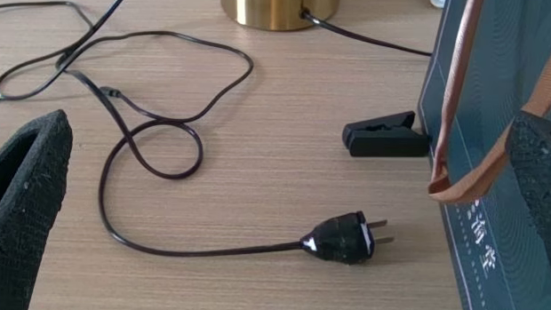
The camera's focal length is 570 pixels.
The spot at (520, 295) and the spot at (177, 137): which of them is farther from the lens?

the spot at (177, 137)

Length of the straight line joining the spot at (309, 20) and the spot at (70, 265)? (Unit: inches)

approximately 12.5 inches

Distance from camera to the spot at (387, 298): does it exceed 30 inches? Return a boolean.

false

How far is the spot at (70, 265) from where the picture was taken? (Unit: inches)

approximately 14.6 inches

From where this photo was taken, how far away is the spot at (309, 20)? (Unit: inches)

approximately 21.7 inches

What's the camera's distance to the spot at (63, 100)? (Unit: inches)

approximately 18.9 inches

How far from the camera would you say the spot at (122, 103) is? (Unit: inches)

approximately 18.8 inches

Between the spot at (63, 100) and the spot at (177, 137), how far is it? (Unit: inches)

approximately 4.4 inches

